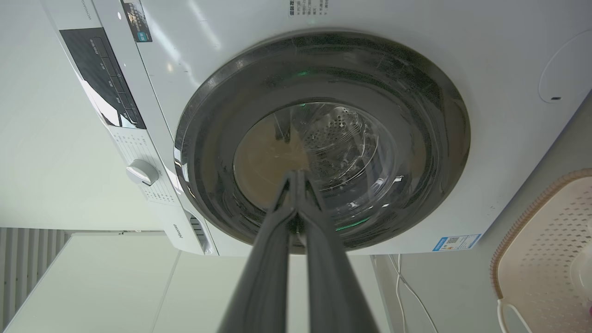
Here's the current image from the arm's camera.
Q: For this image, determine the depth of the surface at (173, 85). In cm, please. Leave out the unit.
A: 35.3
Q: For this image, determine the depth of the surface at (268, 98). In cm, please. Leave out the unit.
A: 30.6
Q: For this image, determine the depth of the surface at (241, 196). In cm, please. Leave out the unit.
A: 46.4
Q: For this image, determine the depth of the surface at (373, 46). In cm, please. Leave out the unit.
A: 28.0
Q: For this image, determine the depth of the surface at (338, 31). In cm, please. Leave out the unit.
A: 28.4
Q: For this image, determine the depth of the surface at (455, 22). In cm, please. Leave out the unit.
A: 29.2
